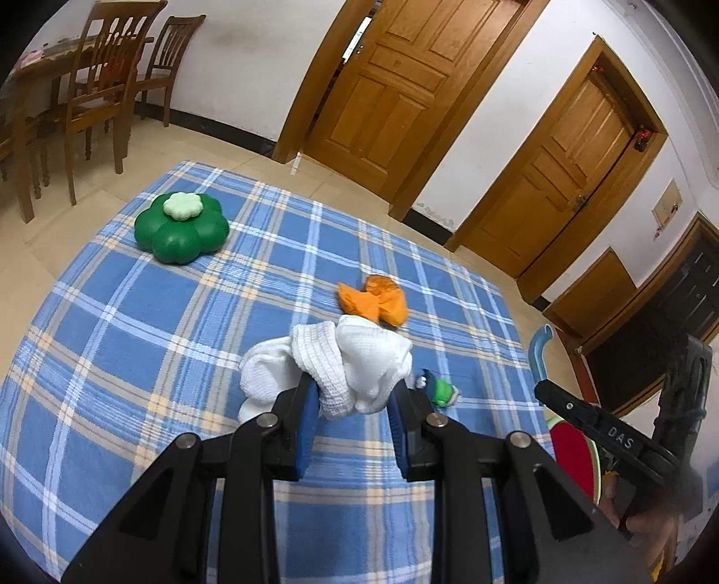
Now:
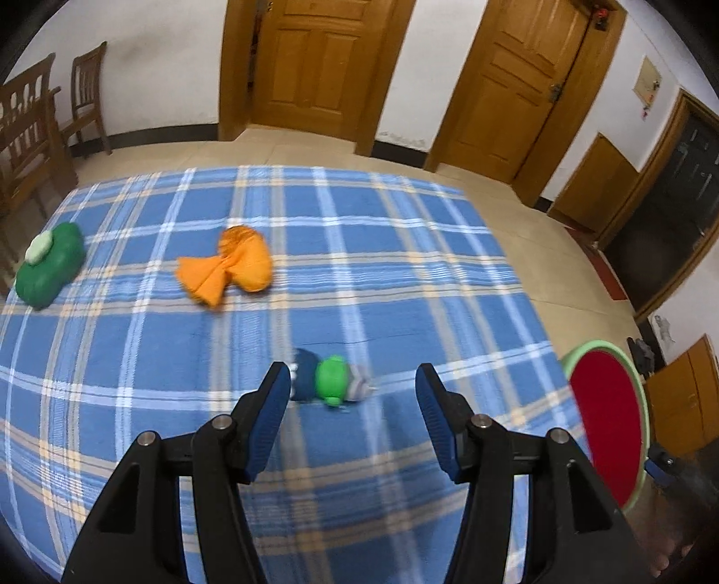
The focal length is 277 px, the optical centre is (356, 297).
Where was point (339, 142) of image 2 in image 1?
[377, 199]
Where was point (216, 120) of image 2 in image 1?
[275, 139]
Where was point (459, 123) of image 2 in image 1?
[487, 212]
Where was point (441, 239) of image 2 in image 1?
[486, 322]
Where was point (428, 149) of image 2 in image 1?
[454, 230]
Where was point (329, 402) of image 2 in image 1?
[438, 403]
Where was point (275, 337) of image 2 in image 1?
hidden
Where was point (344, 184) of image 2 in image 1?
[430, 263]
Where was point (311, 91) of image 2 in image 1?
[368, 143]
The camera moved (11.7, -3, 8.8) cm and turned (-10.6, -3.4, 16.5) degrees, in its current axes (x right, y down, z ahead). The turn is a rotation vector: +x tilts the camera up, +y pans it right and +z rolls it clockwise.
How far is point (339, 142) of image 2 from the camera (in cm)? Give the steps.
Same point in image 1: (377, 199)
Lens distortion: too large to triangulate
Estimated depth ≈ 161.8 cm
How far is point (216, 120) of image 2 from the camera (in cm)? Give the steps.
Same point in image 1: (275, 139)
Lens distortion: too large to triangulate
Estimated depth ≈ 130.8 cm
